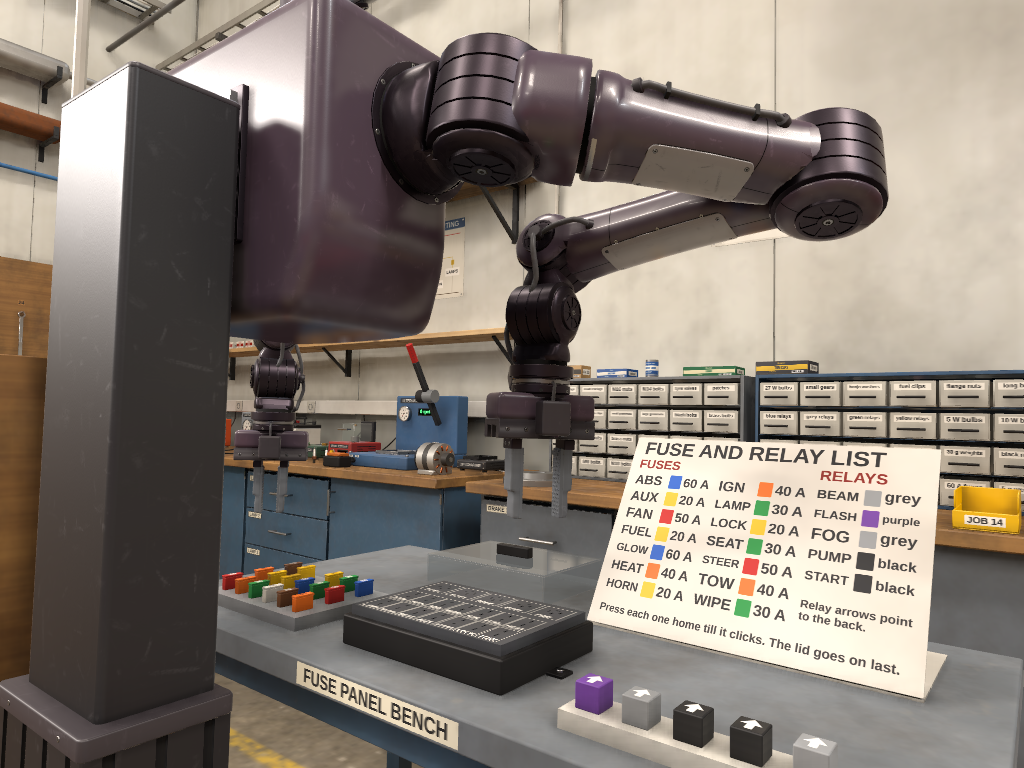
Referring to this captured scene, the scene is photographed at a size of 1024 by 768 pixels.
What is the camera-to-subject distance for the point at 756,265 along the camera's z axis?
2.696 metres

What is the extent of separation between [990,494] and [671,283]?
4.733 feet

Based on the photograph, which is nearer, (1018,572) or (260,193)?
(260,193)

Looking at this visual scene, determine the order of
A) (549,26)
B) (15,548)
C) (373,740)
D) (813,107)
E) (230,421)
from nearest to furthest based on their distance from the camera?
(373,740) < (15,548) < (813,107) < (549,26) < (230,421)

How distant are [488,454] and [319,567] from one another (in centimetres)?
213.7

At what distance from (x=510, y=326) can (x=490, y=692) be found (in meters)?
0.391

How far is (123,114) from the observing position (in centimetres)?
51.5

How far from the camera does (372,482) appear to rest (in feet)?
9.748

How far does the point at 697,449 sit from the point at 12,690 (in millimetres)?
858

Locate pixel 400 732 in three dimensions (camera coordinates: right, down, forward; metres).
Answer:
(-0.124, 0.386, 0.767)

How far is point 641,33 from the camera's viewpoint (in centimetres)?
305.9

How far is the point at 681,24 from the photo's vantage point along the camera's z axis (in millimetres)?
2944

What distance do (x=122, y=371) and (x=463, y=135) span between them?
312 mm

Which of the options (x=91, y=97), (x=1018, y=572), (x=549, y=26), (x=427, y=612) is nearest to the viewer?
(x=91, y=97)

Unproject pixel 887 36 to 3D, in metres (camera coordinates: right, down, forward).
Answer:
(1.331, -1.231, 2.454)

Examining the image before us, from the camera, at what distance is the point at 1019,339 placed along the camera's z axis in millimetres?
2178

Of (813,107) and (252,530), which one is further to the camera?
(252,530)

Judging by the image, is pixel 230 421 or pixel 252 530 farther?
pixel 230 421

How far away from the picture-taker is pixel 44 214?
4655mm

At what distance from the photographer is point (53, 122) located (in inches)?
177.41

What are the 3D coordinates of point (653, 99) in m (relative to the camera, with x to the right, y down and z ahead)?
(0.115, -0.231, 0.563)

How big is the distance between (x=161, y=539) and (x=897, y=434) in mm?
2159

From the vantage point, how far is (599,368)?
310.1 centimetres
